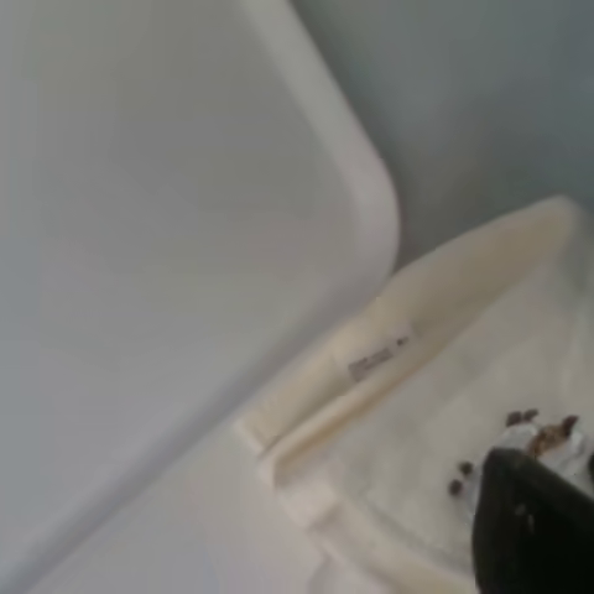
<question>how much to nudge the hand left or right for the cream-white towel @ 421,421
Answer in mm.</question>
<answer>right by 75 millimetres</answer>
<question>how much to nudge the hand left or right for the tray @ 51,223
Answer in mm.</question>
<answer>left by 48 millimetres</answer>
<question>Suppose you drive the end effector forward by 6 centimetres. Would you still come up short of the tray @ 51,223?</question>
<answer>yes</answer>
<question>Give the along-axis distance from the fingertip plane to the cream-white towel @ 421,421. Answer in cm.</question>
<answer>roughly 13 centimetres</answer>
